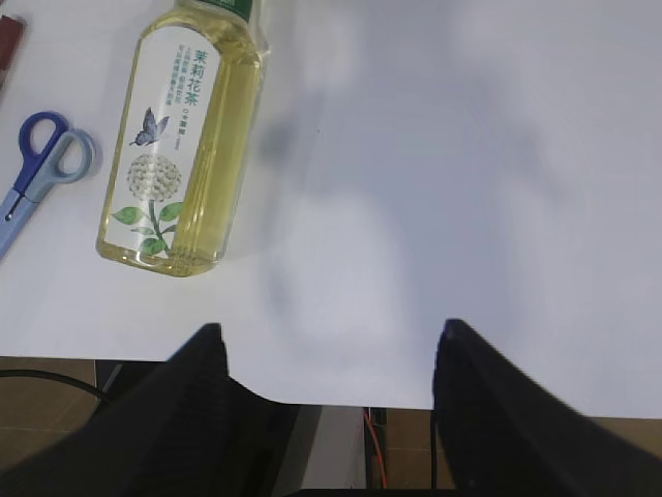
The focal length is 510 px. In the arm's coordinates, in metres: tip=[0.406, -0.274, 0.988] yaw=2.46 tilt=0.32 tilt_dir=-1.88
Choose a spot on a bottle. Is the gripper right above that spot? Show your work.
Bottle: at (187, 145)
Spot straight below the gripper: (359, 229)
Error right in the image ~ -0.087 m
Error up in the image ~ 0.050 m
Image right, in the arm's axes = (cos(yaw), sin(yaw)) = (cos(2.46), sin(2.46)) = (-0.777, 0.630)
Image up, in the arm's axes = (-sin(yaw), cos(yaw)) = (-0.630, -0.777)
Move = error right * image right + error up * image up = -0.087 * (-0.777, 0.630) + 0.050 * (-0.630, -0.777) = (0.036, -0.094) m
Goal = tip + move = (0.406, -0.274) + (0.036, -0.094) = (0.442, -0.368) m
Length of the move = sqrt(0.036**2 + (-0.094)**2) = 0.101 m
Lined up (within 0.02 m)? 0.101 >= 0.02, so no
